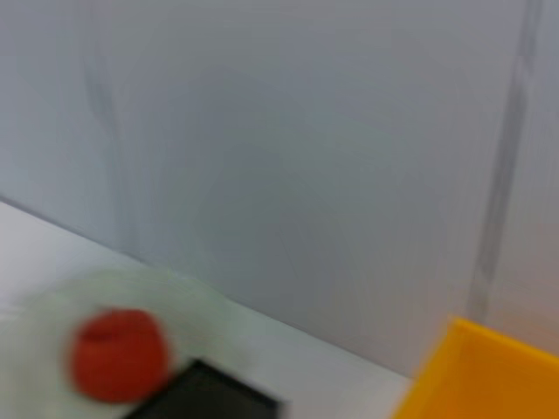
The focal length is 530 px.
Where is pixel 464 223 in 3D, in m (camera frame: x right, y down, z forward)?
(0.132, 0.010, 0.392)

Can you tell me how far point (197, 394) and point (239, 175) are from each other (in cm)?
21.8

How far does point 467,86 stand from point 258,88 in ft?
0.559

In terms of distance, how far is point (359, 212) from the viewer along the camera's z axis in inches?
17.31

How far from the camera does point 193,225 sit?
570 millimetres

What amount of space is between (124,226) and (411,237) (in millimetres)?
373

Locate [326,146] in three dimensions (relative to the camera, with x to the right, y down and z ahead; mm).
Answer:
(33, -52, 428)

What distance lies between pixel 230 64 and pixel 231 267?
0.219 meters

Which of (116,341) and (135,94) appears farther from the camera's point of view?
(135,94)

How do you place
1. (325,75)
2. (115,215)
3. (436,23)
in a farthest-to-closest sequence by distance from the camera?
(115,215) > (325,75) > (436,23)

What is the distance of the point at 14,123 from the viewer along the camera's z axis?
687 mm

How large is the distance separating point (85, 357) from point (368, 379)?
249 mm

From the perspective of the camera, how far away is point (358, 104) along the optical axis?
0.395m

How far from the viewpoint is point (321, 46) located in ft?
1.281

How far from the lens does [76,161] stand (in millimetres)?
643

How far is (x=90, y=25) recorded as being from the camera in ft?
1.718

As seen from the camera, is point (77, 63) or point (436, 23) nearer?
point (436, 23)

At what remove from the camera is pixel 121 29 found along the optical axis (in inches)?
19.72

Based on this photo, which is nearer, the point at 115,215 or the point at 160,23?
the point at 160,23

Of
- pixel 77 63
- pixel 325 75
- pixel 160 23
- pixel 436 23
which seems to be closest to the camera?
pixel 436 23

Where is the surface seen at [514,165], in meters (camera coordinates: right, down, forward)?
(0.151, -0.030, 0.351)

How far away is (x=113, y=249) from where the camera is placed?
68.0cm

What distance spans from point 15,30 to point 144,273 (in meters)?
0.315
